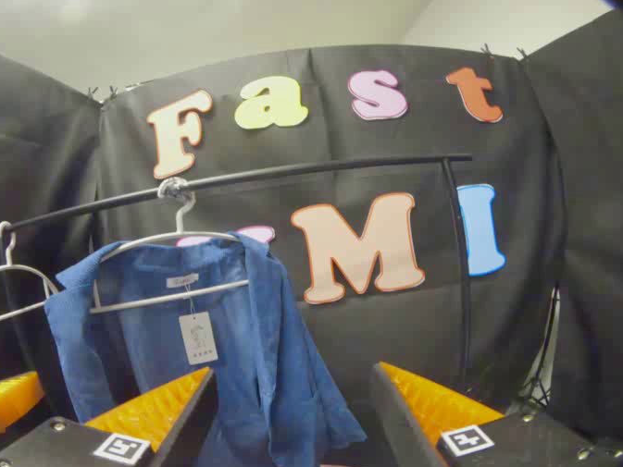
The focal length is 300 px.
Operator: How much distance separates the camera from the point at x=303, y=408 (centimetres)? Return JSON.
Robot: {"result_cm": 47.8}
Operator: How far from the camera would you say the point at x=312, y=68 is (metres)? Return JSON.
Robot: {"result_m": 0.918}
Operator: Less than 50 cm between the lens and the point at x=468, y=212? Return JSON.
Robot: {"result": false}
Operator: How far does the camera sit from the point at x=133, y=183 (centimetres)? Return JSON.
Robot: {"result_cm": 93.6}
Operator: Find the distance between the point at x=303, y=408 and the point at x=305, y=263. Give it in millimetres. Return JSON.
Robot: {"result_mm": 476}
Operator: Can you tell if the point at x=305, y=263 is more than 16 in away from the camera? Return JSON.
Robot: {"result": true}
